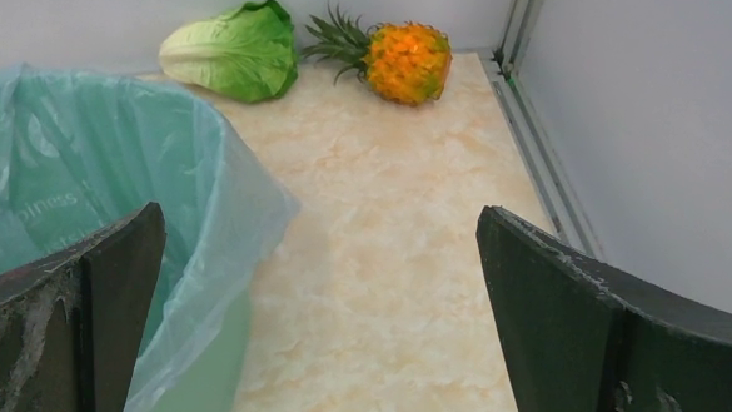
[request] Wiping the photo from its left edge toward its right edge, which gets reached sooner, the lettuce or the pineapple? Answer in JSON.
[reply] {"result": "the lettuce"}
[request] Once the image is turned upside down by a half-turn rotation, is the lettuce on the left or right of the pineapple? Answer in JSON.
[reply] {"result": "right"}
